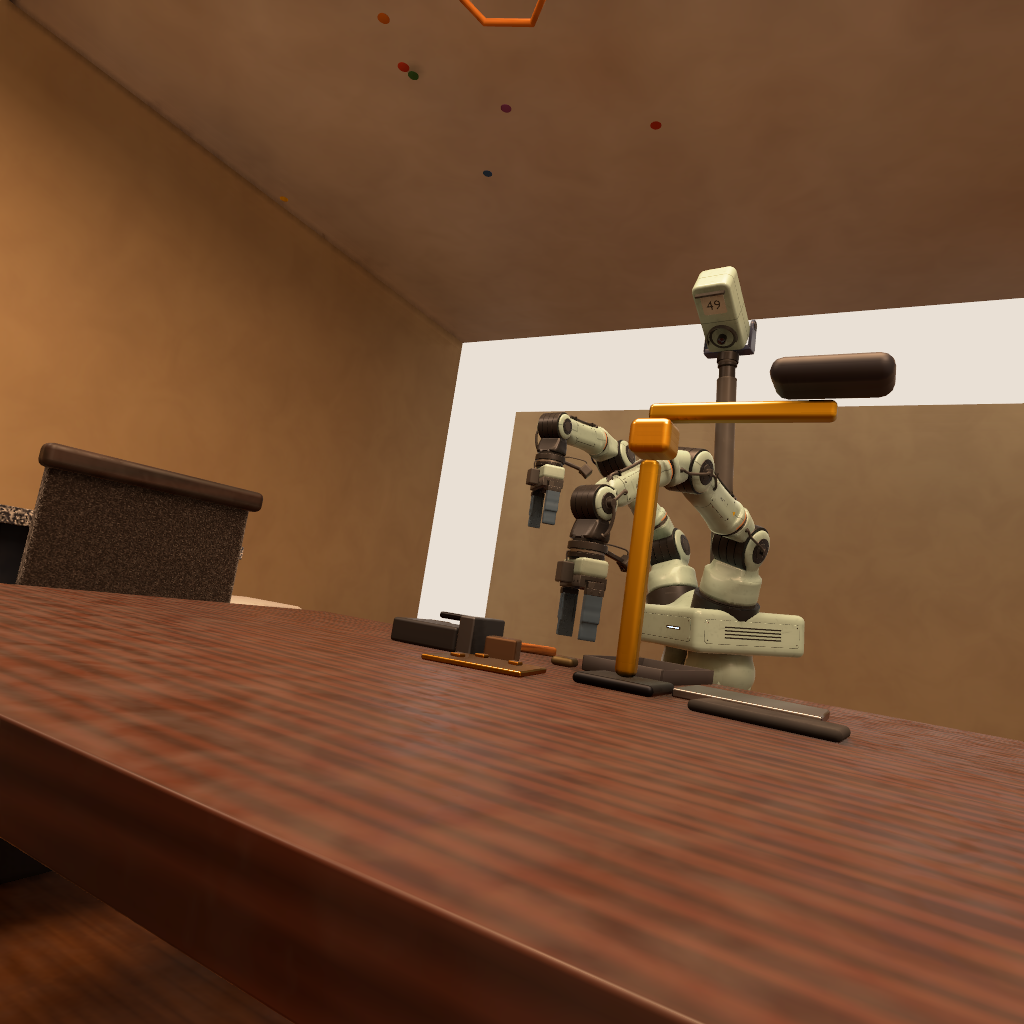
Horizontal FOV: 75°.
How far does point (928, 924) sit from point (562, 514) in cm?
747.0

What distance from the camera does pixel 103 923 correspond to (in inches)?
58.56

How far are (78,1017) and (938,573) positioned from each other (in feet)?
21.254

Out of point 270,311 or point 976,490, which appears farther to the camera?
point 976,490

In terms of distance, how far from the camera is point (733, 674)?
1561 mm

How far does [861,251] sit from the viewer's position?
3.871m

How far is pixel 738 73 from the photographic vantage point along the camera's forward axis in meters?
2.776

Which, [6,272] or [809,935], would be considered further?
[6,272]

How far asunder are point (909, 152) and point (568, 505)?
5.016 m

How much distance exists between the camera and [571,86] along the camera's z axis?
2.977m

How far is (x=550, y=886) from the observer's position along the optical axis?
0.217 meters

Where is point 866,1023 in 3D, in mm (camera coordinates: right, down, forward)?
(88, 127, 164)

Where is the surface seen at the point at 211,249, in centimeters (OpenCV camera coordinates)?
(-177.2, -154.8, 389.9)

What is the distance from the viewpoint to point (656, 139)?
126.90 inches

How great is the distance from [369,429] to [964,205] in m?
3.962

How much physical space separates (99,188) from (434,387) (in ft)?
9.569

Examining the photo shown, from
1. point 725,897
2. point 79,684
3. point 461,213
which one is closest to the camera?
point 725,897

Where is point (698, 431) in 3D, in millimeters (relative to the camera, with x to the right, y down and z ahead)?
(2001, -864, 7096)

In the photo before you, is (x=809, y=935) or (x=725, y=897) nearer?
(x=809, y=935)

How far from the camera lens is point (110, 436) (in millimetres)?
3463

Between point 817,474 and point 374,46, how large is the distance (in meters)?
5.300

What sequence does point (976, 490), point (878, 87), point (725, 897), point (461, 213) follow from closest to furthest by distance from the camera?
point (725, 897) < point (878, 87) < point (461, 213) < point (976, 490)

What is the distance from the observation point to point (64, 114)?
3186 millimetres
